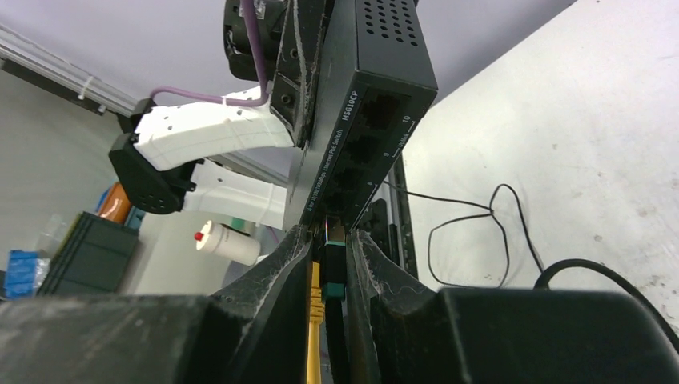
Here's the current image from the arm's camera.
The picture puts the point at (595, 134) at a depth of 42 centimetres.
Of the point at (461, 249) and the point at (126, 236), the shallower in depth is the point at (461, 249).
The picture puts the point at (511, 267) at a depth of 43 centimetres.
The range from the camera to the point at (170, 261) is 230 centimetres.
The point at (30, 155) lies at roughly 215 centimetres from the camera.
